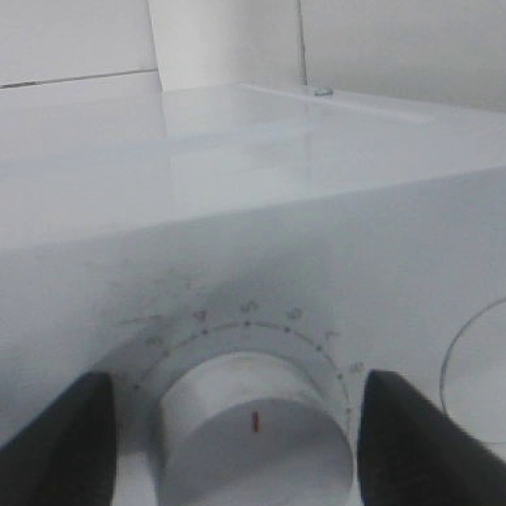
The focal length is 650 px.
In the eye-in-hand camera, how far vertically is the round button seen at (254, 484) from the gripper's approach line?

0.8 centimetres down.

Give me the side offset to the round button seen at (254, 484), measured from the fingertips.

0.4 centimetres right.

